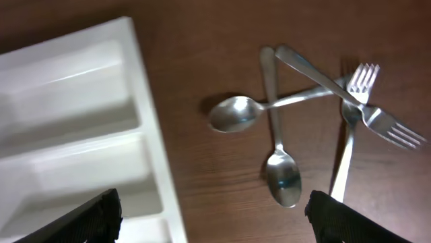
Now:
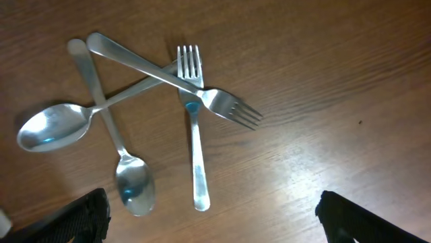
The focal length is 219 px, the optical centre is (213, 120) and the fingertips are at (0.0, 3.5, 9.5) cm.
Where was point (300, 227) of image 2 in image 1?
out of view
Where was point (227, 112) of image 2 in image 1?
[385, 131]
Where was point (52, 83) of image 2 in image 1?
[239, 78]
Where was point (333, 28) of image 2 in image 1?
out of view
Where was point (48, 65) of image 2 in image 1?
[240, 64]
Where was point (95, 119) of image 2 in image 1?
[263, 114]
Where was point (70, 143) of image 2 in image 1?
[237, 130]
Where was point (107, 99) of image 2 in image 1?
[278, 99]
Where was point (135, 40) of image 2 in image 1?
[314, 55]
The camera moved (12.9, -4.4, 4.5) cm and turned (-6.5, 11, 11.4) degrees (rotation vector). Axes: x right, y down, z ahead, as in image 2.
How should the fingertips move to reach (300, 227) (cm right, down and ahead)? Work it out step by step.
Same point in image 1: out of view, so can't triangulate
Estimated depth ~ 28.9 cm
Right of the camera = (x - centre x) * depth / focal length = (300 - 213) * 28.9 / 219 = 11.5 cm
Down from the camera = (y - centre y) * depth / focal length = (227 - 120) * 28.9 / 219 = 14.1 cm
Offset = (right, down, depth) - fingertips = (11.5, 14.1, 28.9) - (0.0, 3.5, 9.5) = (11.5, 10.6, 19.4) cm
Is that point where the fingertips would close? no
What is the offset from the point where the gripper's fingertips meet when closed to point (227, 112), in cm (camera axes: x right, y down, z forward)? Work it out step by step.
Same point in image 1: (385, 131)
Lens distortion: small
Corrected for the turn = (385, 131) rotated by (6.5, -11, -11.4) degrees = (323, 80)
Shift in x = 323 - 227 = 96 px
Pixels from centre = 323 - 213 = 110 px
Depth = (focal length * move right - pixels from centre * move ahead) / shift = (219 * 12.9 - 110 * 4.5) / 96 = (2825.1 - 495) / 96 = 2330.1 / 96 = 24.3 cm
Right of the camera = (x - centre x) * depth / focal length = (227 - 213) * 24.3 / 219 = 1.6 cm
Down from the camera = (y - centre y) * depth / focal length = (112 - 120) * 24.3 / 219 = -0.9 cm
Offset = (right, down, depth) - fingertips = (1.6, -0.9, 24.3) - (0.0, 3.5, 9.5) = (1.6, -4.4, 14.8) cm
Is that point where the fingertips would close? no
